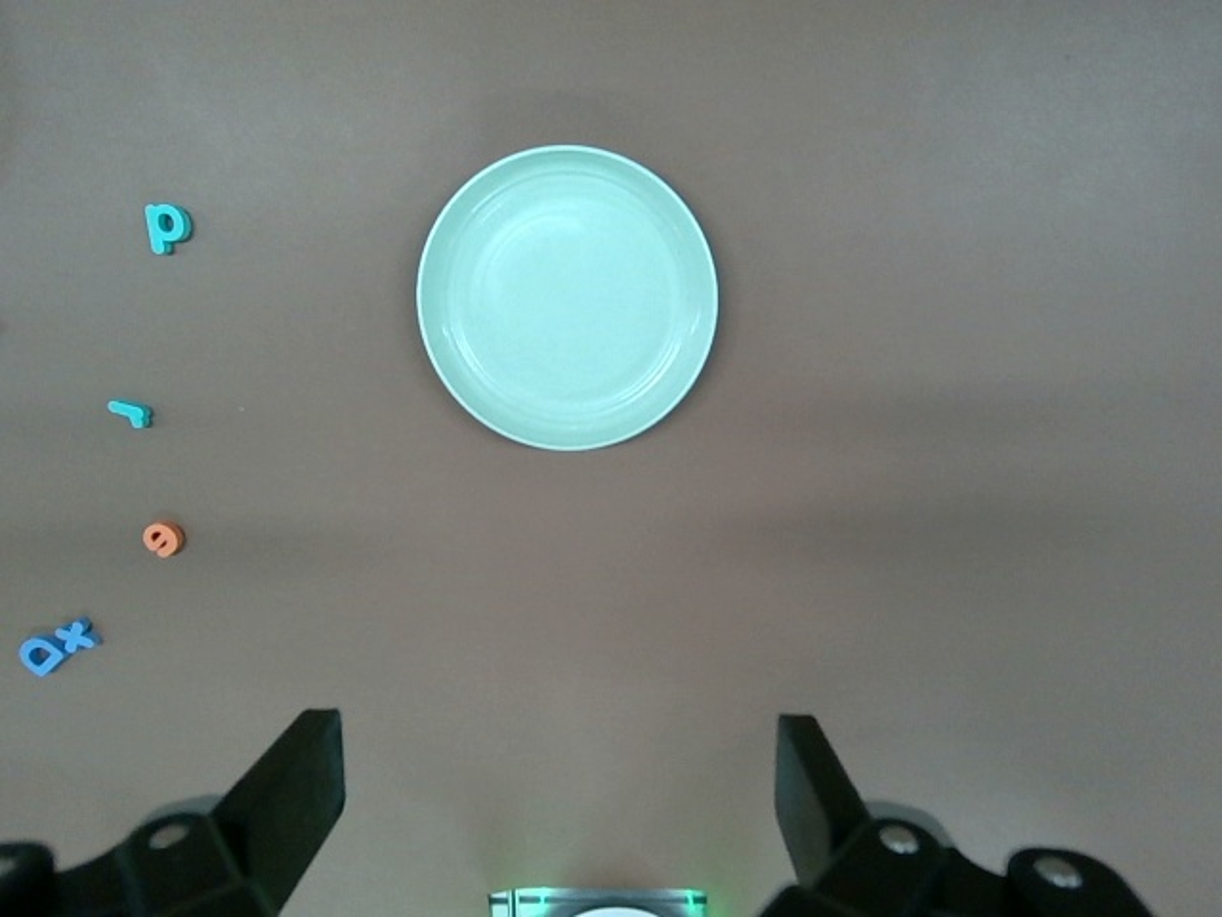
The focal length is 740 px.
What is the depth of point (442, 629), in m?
0.585
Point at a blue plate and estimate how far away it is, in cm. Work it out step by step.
Location: (566, 285)
Edge pixels: (555, 148), (579, 447)
Apparent size = √((579 - 555)² + (447 - 148)²) = 300 px
True size ≈ 19.6 cm
Depth = focal length · true size / apparent size = 740 · 19.6 / 300 = 48.3 cm
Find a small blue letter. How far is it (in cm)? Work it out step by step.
Location: (167, 220)
Edge pixels: (166, 203), (172, 252)
Apparent size = √((172 - 166)² + (252 - 203)²) = 49 px
True size ≈ 3.2 cm
Depth = focal length · true size / apparent size = 740 · 3.2 / 49 = 48.3 cm
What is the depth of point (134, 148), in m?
0.484
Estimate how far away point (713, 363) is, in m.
0.524
